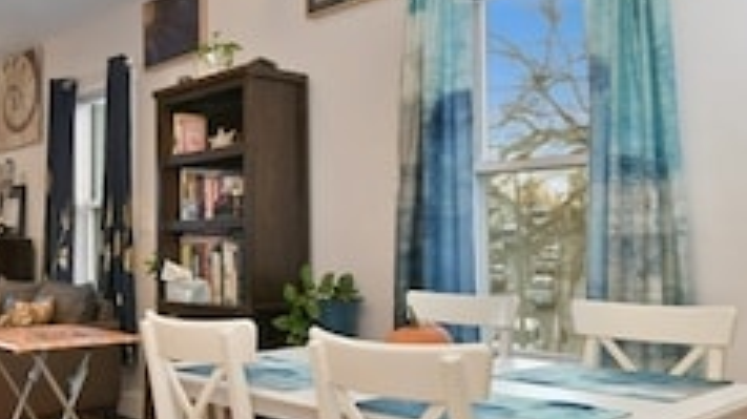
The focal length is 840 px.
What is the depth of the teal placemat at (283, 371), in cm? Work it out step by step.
Edge pixels: (247, 370), (313, 378)
Real span ≈ 17.9 cm
Span in pixels = √((313 − 247)² + (378 − 370)²) = 66 px
Distance from the camera = focal length × real span ÷ span in pixels = 840 × 17.9 ÷ 66 = 227.8 cm
